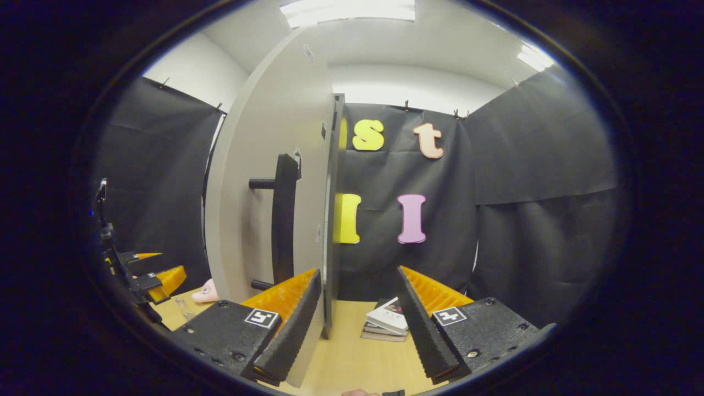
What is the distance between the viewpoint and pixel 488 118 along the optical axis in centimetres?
68.7

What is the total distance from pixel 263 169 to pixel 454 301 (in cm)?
21.6

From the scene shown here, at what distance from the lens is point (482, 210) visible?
0.751m

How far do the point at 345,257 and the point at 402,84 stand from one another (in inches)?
57.92

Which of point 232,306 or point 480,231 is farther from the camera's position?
point 480,231

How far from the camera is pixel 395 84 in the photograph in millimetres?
1073

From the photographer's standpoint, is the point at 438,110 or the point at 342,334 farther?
the point at 438,110

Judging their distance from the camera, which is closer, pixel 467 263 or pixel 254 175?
pixel 254 175

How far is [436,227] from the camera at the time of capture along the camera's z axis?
835 millimetres

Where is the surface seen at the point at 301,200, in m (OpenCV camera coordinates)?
(-0.085, -0.004, 0.280)

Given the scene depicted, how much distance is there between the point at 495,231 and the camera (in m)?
0.645

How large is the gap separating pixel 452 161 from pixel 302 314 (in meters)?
1.054

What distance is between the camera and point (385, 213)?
88.2cm

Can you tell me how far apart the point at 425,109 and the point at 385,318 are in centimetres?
136.2

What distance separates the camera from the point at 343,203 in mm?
905

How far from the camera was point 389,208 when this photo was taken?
0.885 metres

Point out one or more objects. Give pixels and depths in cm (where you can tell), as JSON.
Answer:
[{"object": "pink soft toy", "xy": [206, 291]}, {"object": "door", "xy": [258, 181], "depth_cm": 15.0}]

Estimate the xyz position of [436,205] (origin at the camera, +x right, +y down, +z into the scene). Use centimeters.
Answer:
(43.6, 2.1, 85.1)
